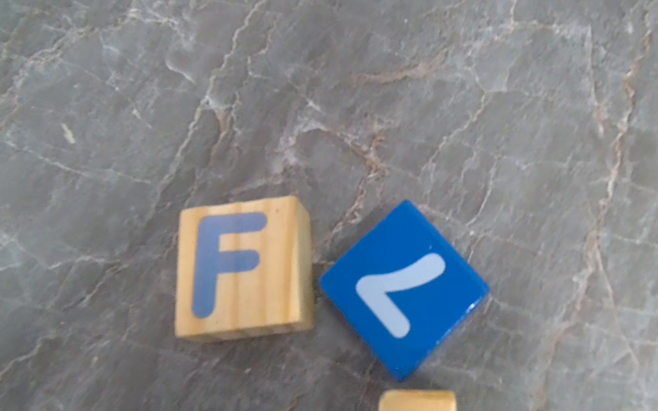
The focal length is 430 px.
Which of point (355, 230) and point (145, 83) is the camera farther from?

Point (145, 83)

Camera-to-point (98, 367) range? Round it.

12 cm

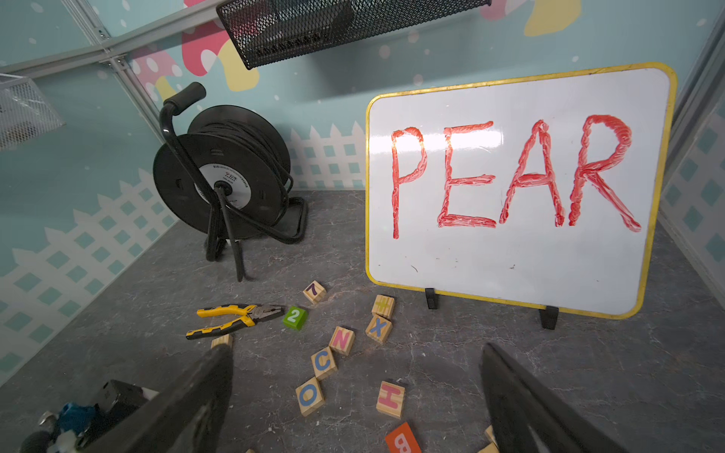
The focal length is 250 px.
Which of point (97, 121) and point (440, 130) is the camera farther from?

Point (97, 121)

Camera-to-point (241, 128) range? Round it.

51 cm

